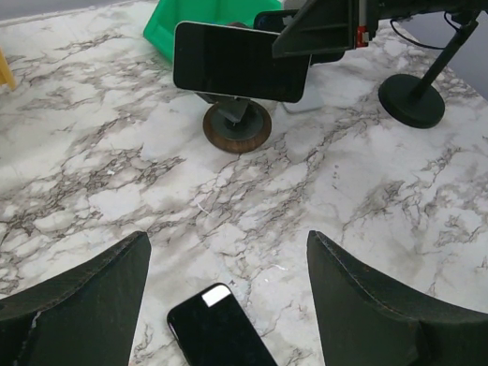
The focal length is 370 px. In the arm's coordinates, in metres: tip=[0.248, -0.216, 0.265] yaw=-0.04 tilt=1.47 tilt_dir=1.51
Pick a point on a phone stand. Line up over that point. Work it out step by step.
Phone stand: pixel (236, 124)
Going straight down, the gripper lands at: (190, 354)
Error right in the image ≈ 0.036 m
Error up in the image ≈ 0.284 m
Image right, in the arm's axes = (cos(yaw), sin(yaw)) = (cos(-0.04), sin(-0.04)) = (0.999, -0.040)
Image up, in the arm's axes = (-sin(yaw), cos(yaw)) = (0.040, 0.999)
Move = error right × image right + error up × image up = 0.036 × (0.999, -0.040) + 0.284 × (0.040, 0.999) = (0.047, 0.282) m
Target = tip + move = (0.248, -0.216) + (0.047, 0.282) = (0.295, 0.066) m
Length of the move = √(0.047² + 0.282²) = 0.286 m
Lined up already (within 0.02 m)? 0.286 ≥ 0.02, so no
